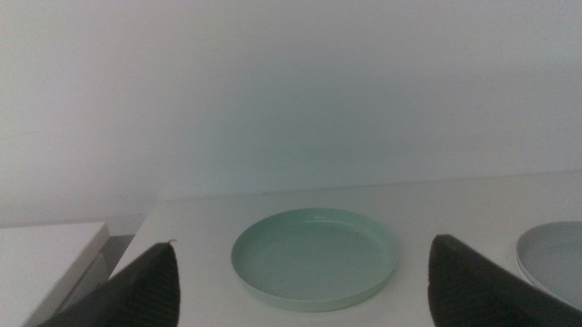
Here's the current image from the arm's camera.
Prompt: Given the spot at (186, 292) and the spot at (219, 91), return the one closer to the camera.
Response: The spot at (186, 292).

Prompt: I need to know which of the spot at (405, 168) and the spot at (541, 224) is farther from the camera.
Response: The spot at (405, 168).

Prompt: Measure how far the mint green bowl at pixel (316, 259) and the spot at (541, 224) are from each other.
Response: 260 mm.

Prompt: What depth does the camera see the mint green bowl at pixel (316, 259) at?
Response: 467 mm.

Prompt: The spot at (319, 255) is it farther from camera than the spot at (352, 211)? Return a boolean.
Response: False

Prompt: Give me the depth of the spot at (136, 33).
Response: 555 mm.

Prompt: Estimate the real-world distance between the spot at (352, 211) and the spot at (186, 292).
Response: 253 mm.

